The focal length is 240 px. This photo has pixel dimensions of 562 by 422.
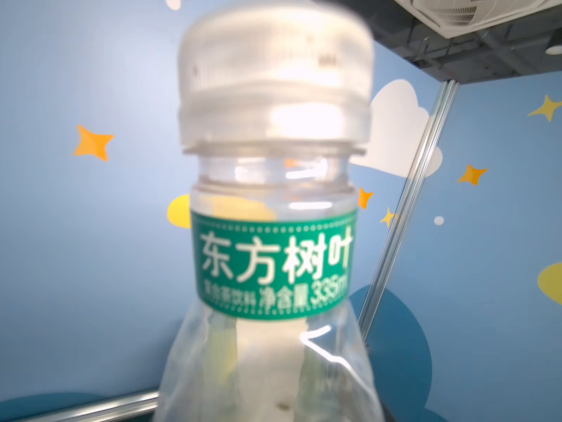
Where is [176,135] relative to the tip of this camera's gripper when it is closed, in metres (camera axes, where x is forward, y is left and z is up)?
(0.324, 0.180, 0.180)

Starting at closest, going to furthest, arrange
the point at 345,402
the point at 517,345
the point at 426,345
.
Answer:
the point at 345,402 → the point at 517,345 → the point at 426,345

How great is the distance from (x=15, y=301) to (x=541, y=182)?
42.03 inches

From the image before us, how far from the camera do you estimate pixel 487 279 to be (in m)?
0.612

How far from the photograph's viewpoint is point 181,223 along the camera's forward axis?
1.527 feet

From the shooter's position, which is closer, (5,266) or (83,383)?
(5,266)

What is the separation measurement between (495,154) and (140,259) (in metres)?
0.858

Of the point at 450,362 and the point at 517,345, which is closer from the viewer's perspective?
the point at 517,345

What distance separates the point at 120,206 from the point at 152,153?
0.106 metres

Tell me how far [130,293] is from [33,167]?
260 millimetres

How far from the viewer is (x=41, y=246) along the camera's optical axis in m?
0.362

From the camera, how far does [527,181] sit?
0.579 m

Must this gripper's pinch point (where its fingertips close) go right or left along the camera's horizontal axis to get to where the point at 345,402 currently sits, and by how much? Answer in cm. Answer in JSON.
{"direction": "right", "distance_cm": 2.5}

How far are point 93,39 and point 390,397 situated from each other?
3.659 feet

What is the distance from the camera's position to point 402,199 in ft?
2.531

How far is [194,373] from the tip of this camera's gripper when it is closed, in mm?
70

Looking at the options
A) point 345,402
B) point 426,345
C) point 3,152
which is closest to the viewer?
point 345,402

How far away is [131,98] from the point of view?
367 millimetres

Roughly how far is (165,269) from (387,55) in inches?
26.35

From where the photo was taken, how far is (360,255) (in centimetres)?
77.2

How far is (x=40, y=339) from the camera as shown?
1.312 ft

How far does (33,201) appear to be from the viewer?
1.123ft

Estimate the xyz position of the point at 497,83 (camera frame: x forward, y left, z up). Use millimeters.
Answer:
(641, -530, 291)

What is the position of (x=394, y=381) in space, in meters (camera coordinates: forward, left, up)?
(0.768, -0.375, -0.528)

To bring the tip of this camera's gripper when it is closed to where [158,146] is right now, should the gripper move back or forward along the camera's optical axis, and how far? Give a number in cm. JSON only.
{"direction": "forward", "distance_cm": 31.5}

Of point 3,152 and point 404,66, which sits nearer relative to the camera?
point 3,152

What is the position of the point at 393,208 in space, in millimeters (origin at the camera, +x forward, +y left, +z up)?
(769, -351, 4)
